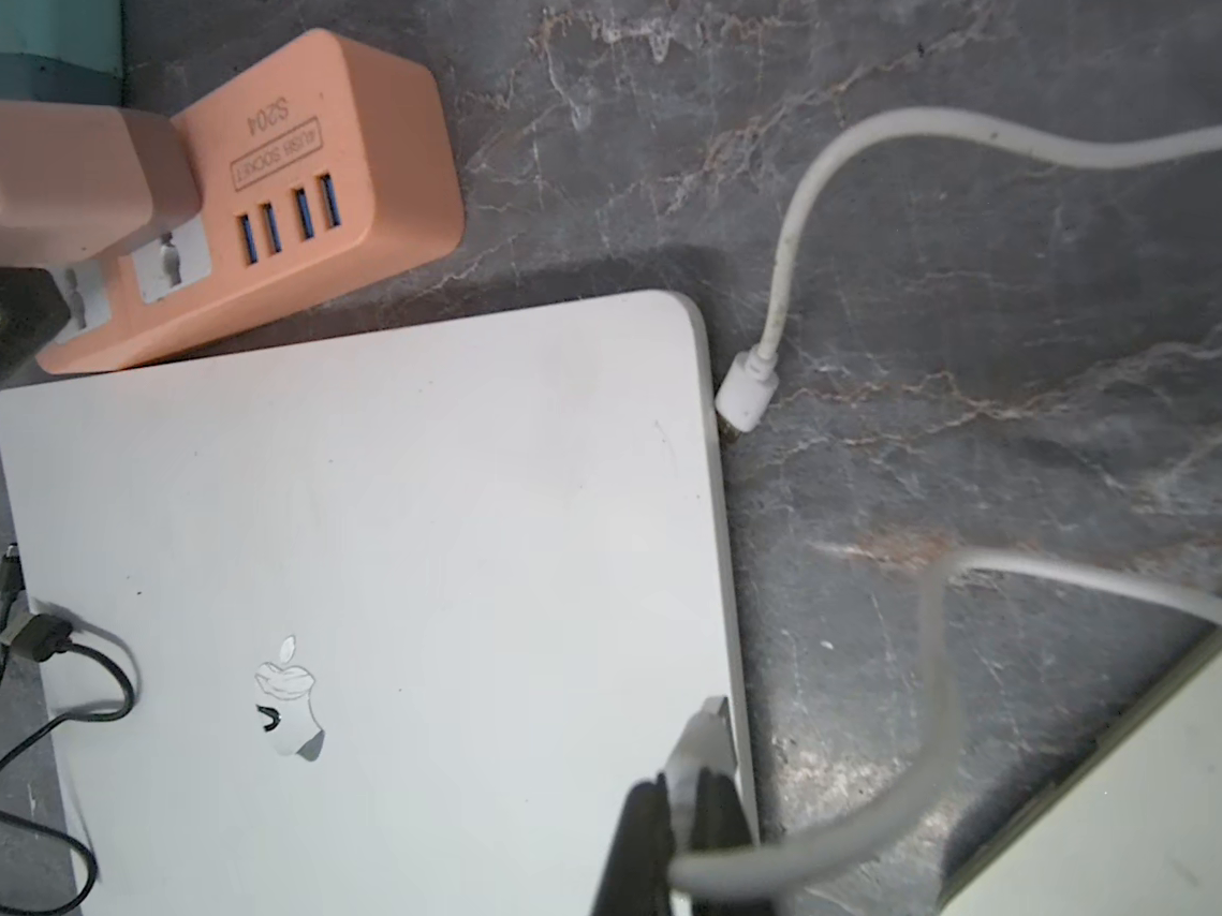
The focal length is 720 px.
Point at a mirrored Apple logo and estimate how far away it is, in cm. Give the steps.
Pixel: (296, 734)
Edges: (278, 656), (297, 756)
Apparent size = sqrt((297 - 278)^2 + (756 - 656)^2) = 102 px
Actual size: about 3.1 cm
Distance = focal length * actual size / apparent size = 720 * 3.1 / 102 = 21.9 cm
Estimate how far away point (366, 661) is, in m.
0.21
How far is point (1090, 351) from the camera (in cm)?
13.7
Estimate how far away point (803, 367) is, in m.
0.16
